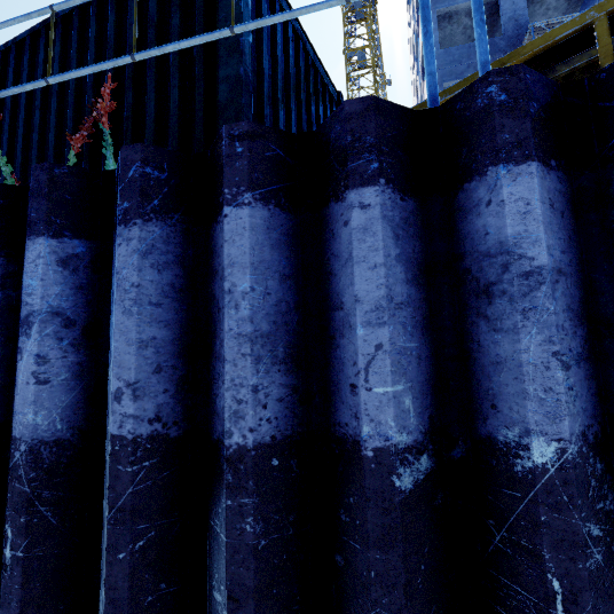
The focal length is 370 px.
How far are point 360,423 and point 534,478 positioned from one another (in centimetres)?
53

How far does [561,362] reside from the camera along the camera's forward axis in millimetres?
1064

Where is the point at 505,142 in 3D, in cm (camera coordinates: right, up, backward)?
(66, 54, -117)

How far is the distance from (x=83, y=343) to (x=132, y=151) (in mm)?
881

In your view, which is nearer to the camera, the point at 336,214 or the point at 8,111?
the point at 336,214

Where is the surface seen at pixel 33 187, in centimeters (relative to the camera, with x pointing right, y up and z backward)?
(-126, 56, -176)

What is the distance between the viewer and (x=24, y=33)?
402 centimetres

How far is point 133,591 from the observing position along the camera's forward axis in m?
1.39

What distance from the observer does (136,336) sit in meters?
1.51

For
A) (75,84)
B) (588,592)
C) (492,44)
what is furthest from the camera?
(492,44)

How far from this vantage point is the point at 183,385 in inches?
61.3

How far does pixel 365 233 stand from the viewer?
1.28 m

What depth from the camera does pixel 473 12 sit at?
62.1 inches

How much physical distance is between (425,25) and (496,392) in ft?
5.29

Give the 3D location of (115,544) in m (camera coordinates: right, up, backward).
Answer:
(-0.72, -0.89, -1.42)

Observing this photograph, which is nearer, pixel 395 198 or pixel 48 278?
pixel 395 198

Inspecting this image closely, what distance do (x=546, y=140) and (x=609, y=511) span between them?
3.90ft

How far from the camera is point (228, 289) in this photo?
141 cm

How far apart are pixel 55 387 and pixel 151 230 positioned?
81cm

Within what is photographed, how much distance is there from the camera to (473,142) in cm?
126

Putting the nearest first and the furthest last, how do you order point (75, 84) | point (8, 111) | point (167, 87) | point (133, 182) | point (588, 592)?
1. point (588, 592)
2. point (133, 182)
3. point (167, 87)
4. point (75, 84)
5. point (8, 111)

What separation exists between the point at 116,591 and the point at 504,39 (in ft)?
74.6

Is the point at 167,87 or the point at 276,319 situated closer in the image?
the point at 276,319
